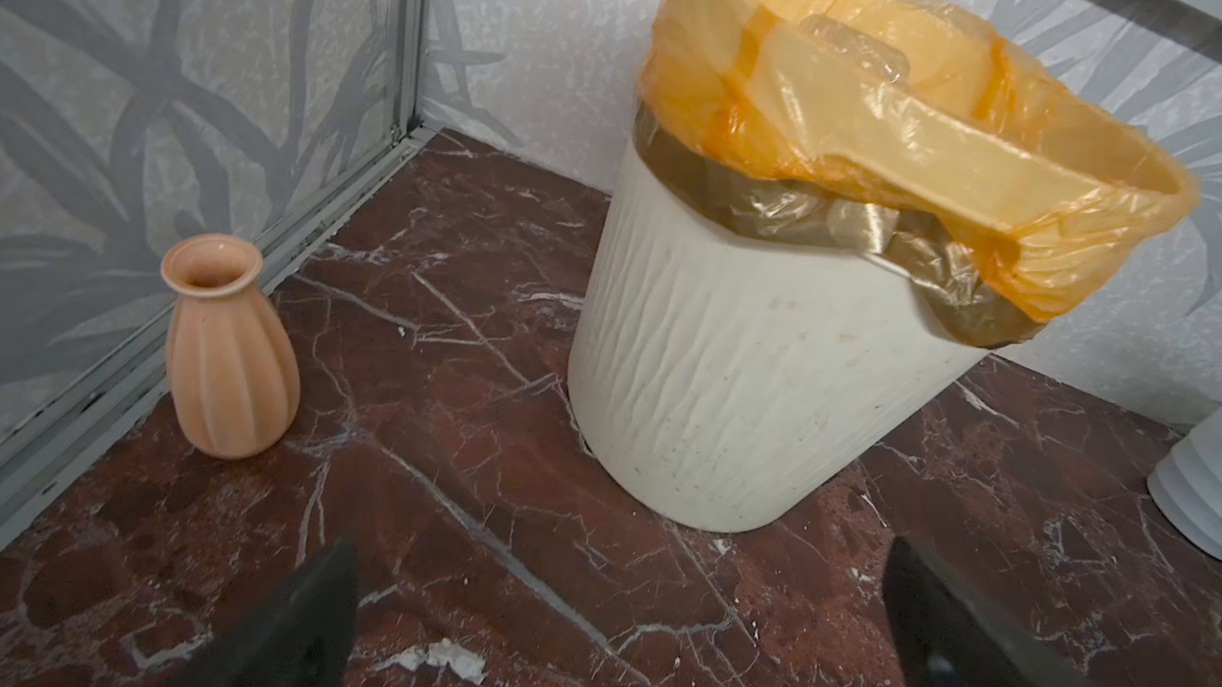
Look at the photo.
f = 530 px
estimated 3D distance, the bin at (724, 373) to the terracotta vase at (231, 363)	25 centimeters
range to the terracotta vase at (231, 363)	26 centimeters
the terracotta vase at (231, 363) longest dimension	12 centimeters
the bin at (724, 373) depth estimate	28 centimeters
